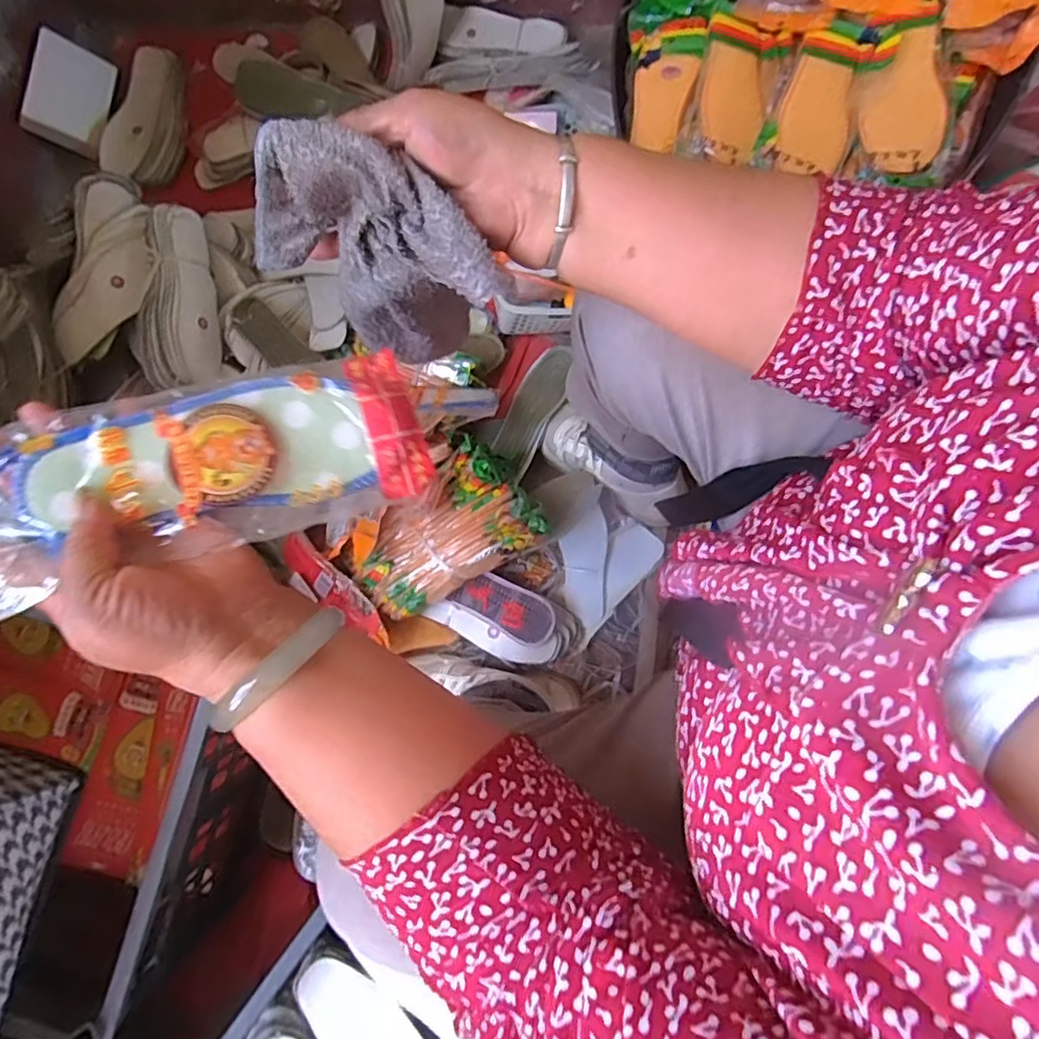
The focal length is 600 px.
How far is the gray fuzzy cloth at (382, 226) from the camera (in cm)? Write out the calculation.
Opposite edges: (255, 139), (487, 307)
Actual size ≈ 17.0 cm
Size in the image = √((487 - 255)² + (307 - 139)²) = 286 px
Depth = focal length × actual size / size in the image = 600 × 17.0 / 286 = 35.7 cm
